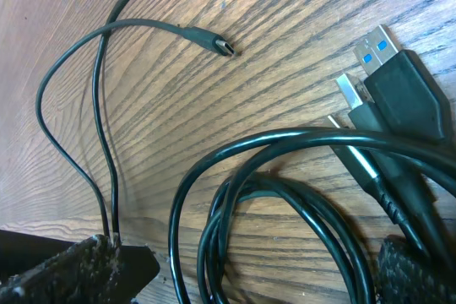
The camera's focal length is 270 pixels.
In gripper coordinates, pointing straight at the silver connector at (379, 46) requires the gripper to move up.
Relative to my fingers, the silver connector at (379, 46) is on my right.
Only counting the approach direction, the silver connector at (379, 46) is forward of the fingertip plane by 3 cm.
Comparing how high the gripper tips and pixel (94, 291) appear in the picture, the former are higher.
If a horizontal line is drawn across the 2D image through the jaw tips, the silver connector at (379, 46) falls above it.
